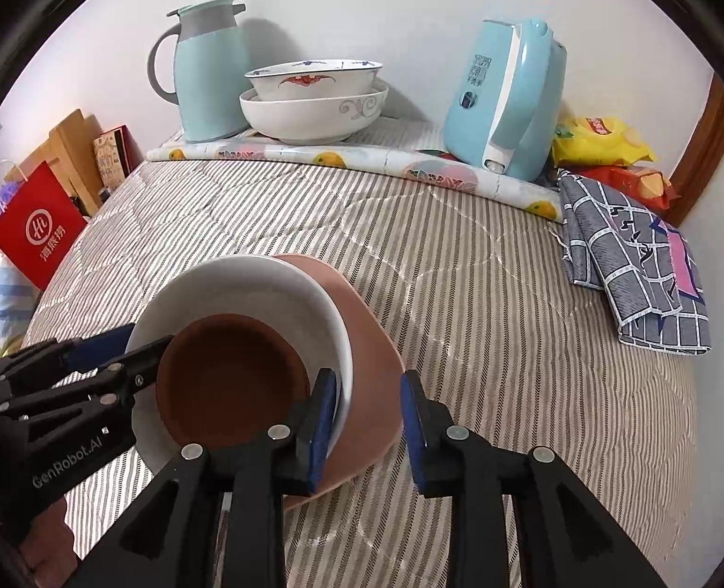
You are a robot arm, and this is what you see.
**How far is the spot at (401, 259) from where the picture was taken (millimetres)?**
239 millimetres

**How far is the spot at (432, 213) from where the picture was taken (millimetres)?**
271 millimetres

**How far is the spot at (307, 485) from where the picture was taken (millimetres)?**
60 millimetres

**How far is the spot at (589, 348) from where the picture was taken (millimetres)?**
194 millimetres

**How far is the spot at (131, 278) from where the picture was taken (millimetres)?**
225 millimetres

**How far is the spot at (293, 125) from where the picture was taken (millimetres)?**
272 millimetres

